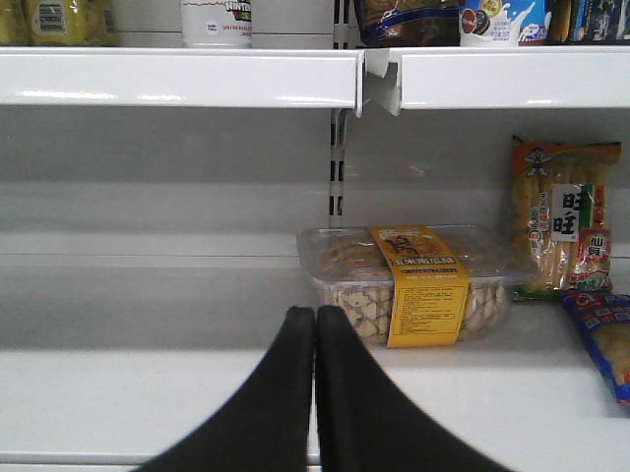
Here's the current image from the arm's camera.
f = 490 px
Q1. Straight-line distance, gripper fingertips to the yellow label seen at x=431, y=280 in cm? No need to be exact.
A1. 36

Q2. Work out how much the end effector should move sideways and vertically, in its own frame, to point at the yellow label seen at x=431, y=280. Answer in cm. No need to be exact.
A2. right 11 and down 15

